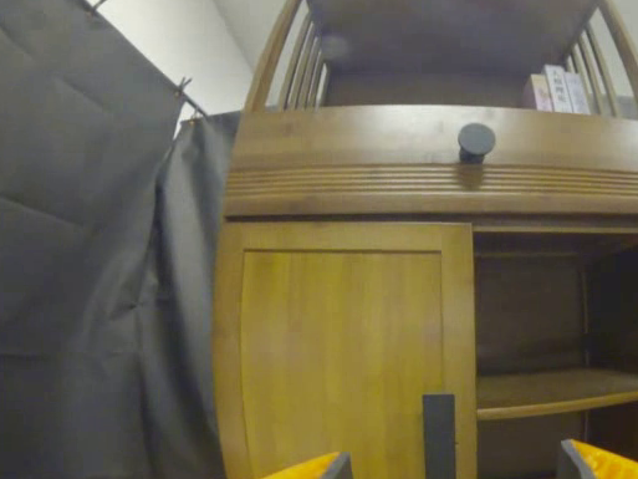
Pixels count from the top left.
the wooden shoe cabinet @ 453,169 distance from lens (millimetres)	449
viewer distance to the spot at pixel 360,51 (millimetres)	848
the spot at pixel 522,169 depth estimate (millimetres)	426
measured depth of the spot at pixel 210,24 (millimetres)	2318
